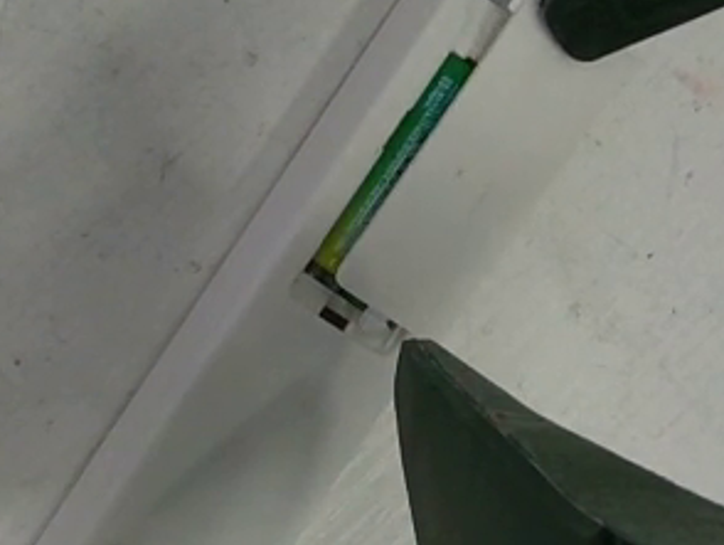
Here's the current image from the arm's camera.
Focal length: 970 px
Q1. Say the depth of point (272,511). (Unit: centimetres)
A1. about 16.8 cm

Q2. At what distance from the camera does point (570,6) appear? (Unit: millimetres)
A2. about 154 mm

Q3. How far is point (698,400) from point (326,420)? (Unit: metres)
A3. about 0.100 m

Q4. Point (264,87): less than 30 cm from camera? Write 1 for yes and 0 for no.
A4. 1

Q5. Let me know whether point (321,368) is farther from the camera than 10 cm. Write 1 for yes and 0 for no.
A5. 1

